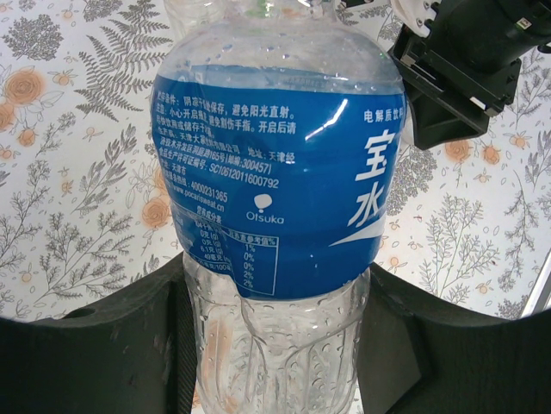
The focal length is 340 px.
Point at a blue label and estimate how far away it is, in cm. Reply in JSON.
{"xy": [278, 176], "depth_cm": 6.2}
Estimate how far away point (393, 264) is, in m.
0.35
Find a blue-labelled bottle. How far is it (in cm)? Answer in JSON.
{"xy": [278, 105], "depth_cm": 5.8}
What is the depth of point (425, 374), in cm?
5.9
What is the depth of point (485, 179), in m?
0.36
